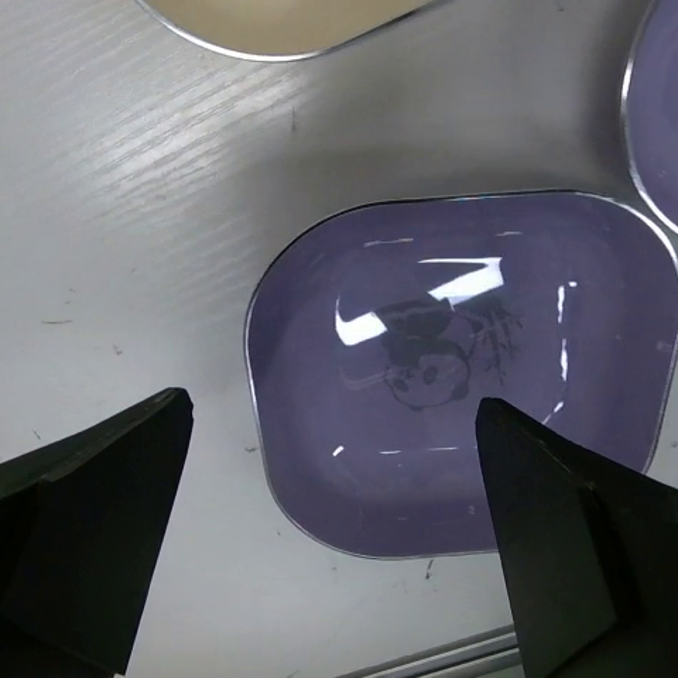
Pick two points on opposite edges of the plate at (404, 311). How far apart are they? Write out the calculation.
True size ≈ 14.6 cm
Edges: (253, 389), (672, 361)
Size in the image = √((672 - 253)² + (389 - 361)²) = 420 px
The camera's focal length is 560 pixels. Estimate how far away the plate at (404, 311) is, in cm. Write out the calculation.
Distance from the camera = focal length × true size / size in the image = 560 × 14.6 / 420 = 19.5 cm
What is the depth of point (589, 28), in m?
0.172
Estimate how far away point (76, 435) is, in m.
0.109
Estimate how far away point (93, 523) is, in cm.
9.7
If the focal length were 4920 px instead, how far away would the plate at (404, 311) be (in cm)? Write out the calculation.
Distance from the camera = focal length × true size / size in the image = 4920 × 14.6 / 420 = 171.0 cm
